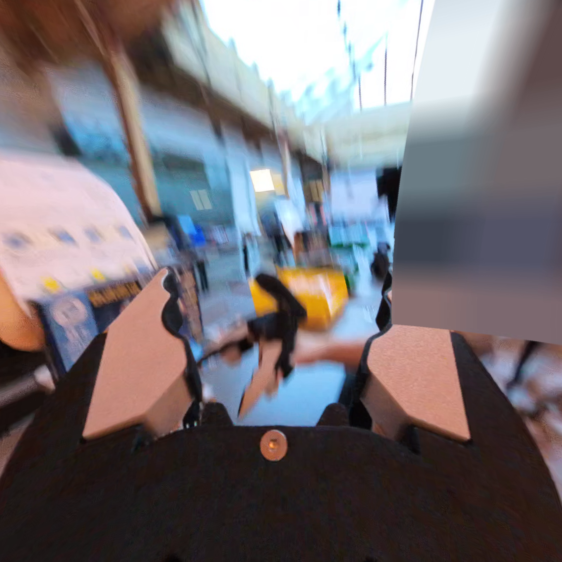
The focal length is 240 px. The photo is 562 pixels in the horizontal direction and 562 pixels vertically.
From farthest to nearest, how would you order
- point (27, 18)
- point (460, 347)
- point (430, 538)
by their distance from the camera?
point (27, 18) > point (460, 347) > point (430, 538)

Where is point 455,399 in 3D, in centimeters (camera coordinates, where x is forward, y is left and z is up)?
(6.2, -4.6, -3.1)

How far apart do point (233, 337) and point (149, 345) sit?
30.8cm

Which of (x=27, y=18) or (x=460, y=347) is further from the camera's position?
(x=27, y=18)

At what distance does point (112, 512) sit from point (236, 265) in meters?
4.900

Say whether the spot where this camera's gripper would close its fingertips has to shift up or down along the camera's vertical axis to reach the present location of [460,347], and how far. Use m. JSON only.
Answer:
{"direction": "down", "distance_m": 0.036}

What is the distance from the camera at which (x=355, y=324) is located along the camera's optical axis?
0.726 meters

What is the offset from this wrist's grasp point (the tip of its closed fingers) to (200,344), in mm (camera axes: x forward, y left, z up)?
(502, 222, -190)

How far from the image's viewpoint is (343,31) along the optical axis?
4883 millimetres

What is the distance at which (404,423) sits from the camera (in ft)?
0.193

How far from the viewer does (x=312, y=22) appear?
4.661m

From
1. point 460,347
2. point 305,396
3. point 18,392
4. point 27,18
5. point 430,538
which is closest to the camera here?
point 430,538

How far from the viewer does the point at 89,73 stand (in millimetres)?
3495

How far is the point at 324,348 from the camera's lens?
0.424 m

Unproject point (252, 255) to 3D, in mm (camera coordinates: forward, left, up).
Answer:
(4944, 598, 525)

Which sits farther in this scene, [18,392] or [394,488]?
[18,392]

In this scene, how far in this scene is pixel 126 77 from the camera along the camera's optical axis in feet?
8.988

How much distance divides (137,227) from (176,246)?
198.4cm

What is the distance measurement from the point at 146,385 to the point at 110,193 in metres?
0.751

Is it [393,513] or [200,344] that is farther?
[200,344]

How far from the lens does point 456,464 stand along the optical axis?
0.165 ft

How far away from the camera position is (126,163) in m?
4.125

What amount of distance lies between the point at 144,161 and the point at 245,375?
344.2cm

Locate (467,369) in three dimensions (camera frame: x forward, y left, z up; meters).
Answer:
(0.069, -0.055, -0.026)

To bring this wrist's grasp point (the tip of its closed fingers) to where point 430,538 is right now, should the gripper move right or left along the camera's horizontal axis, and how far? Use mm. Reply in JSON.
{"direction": "right", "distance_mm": 25}

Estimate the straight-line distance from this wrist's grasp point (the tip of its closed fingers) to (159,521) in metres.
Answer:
0.127

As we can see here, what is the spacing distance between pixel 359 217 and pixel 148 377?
4200 mm
